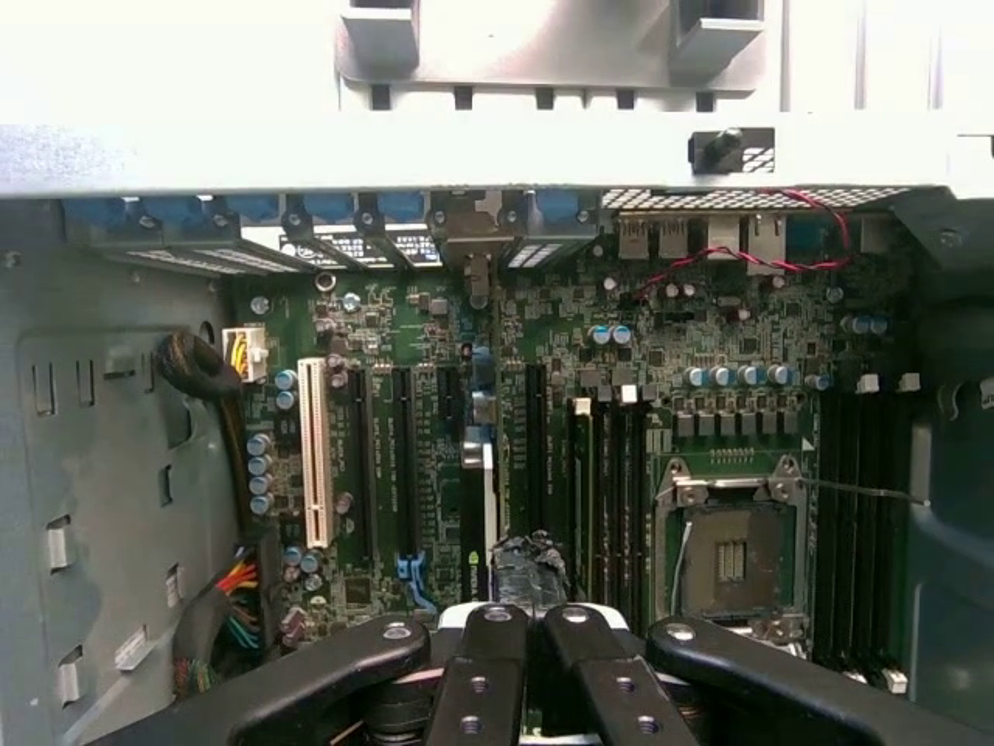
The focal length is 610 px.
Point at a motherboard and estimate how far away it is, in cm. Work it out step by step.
Location: (584, 415)
Endpoints: (251, 435), (822, 426)
Size in pixels = √((822 − 251)² + (435 − 426)²) = 571 px
Physical size ≈ 27.4 cm
Distance from the camera = focal length × physical size ÷ size in pixels = 610 × 27.4 ÷ 571 = 29.3 cm
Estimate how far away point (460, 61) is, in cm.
29.0
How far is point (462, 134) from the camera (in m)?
0.132
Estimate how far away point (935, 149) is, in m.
0.138
